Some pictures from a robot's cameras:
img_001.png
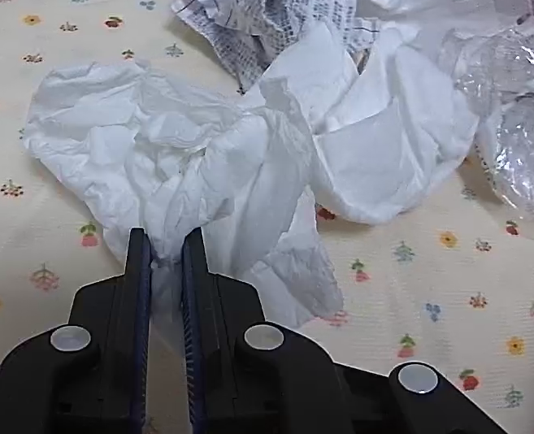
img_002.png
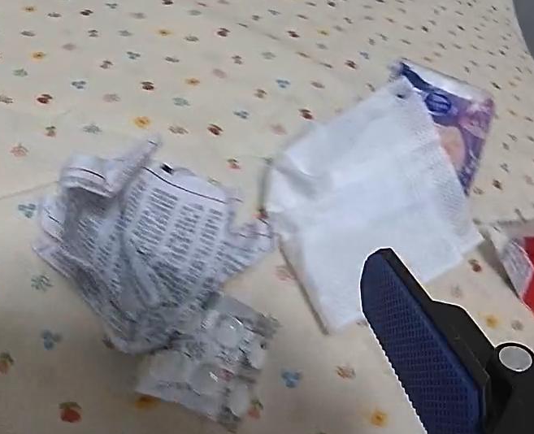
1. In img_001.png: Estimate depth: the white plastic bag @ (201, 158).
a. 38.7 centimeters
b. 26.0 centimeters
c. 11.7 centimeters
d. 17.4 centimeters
c
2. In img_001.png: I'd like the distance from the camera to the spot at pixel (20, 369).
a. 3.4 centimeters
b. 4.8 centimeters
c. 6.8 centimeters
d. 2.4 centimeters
c
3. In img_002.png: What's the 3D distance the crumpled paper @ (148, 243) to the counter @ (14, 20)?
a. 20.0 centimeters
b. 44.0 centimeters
a
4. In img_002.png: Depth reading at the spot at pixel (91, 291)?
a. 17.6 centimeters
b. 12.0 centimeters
a
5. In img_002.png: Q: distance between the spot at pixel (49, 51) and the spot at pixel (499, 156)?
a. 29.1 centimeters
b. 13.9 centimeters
a
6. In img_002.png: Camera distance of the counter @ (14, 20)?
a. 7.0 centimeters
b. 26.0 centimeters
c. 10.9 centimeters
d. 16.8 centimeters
b
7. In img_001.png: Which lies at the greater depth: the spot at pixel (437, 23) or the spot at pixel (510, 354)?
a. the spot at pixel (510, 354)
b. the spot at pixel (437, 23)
b
